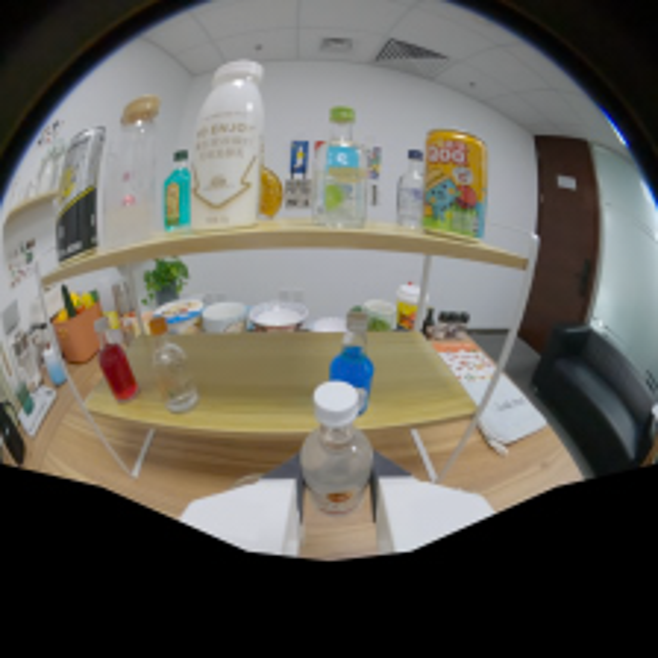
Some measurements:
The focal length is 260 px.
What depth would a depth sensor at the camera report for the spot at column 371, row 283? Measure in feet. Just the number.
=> 6.9
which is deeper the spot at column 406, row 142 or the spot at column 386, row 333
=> spot at column 406, row 142
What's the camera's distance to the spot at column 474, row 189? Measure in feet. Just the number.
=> 0.5
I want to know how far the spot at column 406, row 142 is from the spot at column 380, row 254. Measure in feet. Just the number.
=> 3.3
